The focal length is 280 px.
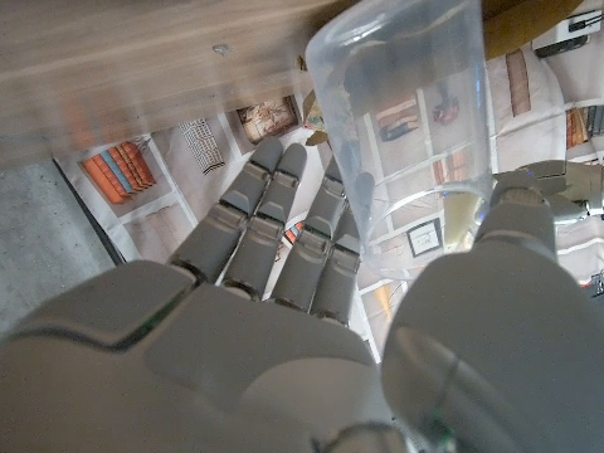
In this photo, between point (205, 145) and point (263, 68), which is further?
point (205, 145)

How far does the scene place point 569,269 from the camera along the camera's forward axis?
3.104 ft

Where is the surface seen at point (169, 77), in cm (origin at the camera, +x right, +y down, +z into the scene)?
(-12.7, -13.3, 28.4)

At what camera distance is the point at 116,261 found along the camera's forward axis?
76.5 cm

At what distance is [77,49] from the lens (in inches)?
7.03

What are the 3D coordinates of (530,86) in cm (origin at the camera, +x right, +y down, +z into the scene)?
(64.0, -36.2, 75.8)

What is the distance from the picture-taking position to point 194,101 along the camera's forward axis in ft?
1.43

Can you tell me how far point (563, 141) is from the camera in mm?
801

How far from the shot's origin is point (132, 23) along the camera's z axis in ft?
0.54

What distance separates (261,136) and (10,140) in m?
0.45

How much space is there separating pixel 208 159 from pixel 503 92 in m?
0.82

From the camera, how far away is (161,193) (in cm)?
73.8

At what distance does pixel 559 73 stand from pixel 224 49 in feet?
3.37

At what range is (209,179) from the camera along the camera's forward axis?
2.428 feet

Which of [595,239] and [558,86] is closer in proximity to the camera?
[558,86]

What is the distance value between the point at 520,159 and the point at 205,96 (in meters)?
0.89

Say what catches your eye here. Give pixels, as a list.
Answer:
- cup (404,139)
